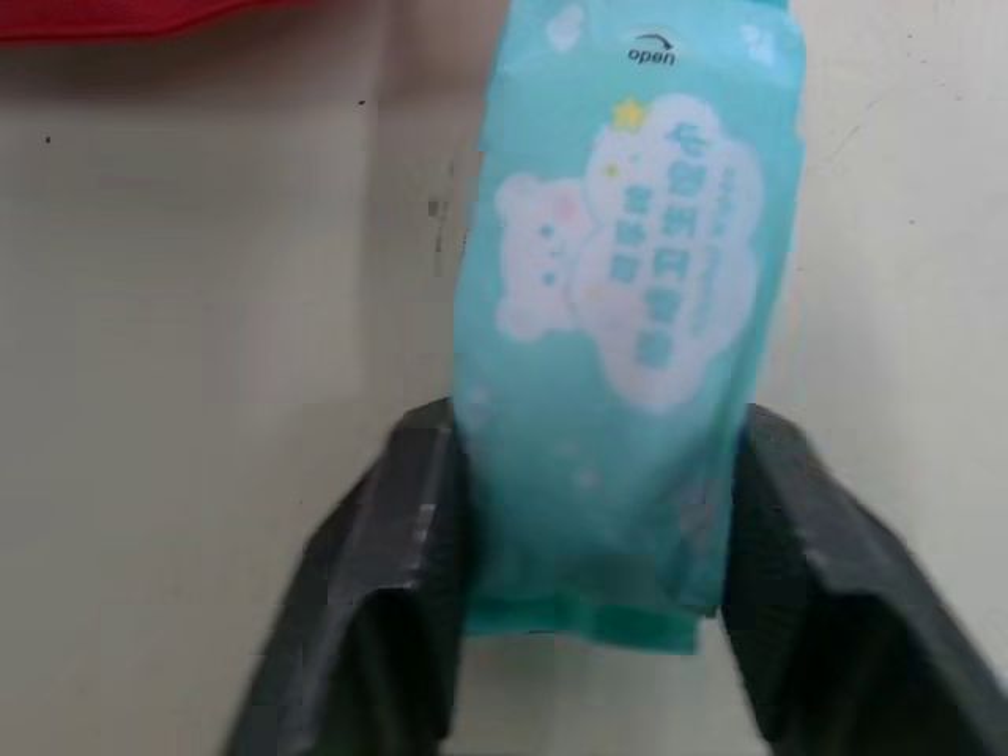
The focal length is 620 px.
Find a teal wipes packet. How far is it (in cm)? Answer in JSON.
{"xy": [630, 300], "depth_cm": 7.2}
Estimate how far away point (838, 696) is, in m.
0.063
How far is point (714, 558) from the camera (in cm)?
7.2
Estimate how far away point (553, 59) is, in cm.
8.0
